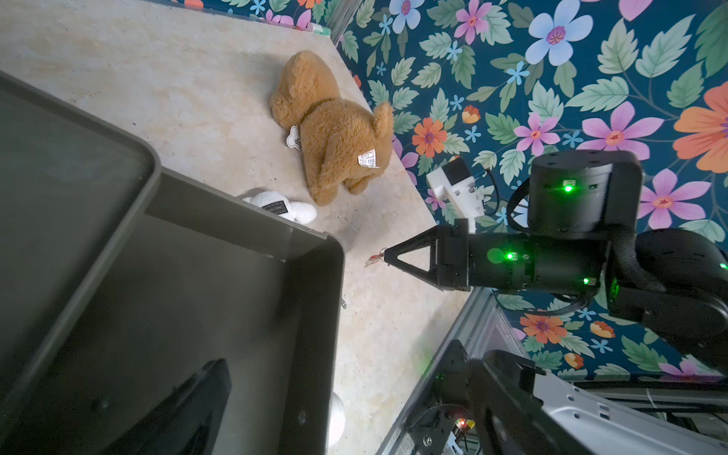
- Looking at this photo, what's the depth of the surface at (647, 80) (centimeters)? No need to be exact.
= 39
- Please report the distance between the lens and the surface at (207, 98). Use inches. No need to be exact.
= 15
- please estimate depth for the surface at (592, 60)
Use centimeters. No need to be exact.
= 42
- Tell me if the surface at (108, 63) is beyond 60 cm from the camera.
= No.
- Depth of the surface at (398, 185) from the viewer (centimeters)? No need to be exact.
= 60
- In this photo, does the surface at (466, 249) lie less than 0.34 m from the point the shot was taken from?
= Yes.
